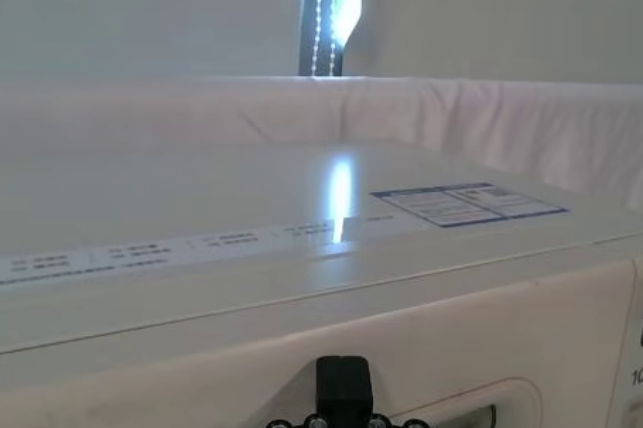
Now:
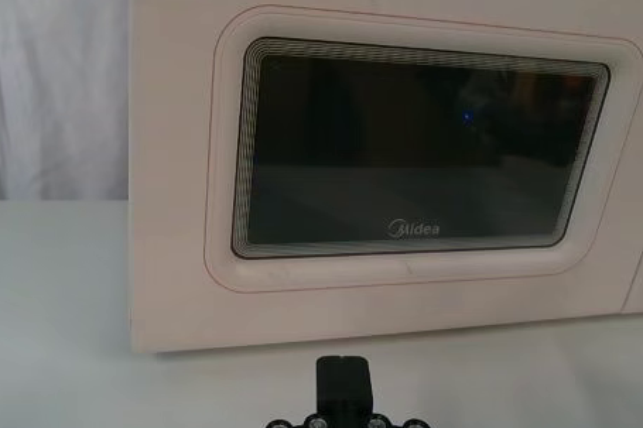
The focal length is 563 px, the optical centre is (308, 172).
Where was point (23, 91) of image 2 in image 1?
out of view
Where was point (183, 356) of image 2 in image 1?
out of view
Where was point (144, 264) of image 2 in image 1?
out of view
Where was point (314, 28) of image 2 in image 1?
out of view
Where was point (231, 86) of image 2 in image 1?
out of view
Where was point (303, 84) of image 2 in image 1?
out of view
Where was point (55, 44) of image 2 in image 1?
out of view
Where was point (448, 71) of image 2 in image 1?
out of view
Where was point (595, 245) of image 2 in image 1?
out of view
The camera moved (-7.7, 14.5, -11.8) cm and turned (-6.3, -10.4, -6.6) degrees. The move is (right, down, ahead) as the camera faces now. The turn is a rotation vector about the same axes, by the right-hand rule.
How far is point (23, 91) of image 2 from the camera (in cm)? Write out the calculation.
Match in image 1: out of view, so can't triangulate
Depth by eye: about 55.7 cm
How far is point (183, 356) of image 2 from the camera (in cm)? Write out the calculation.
Match in image 1: out of view, so can't triangulate
Depth by eye: about 34.2 cm
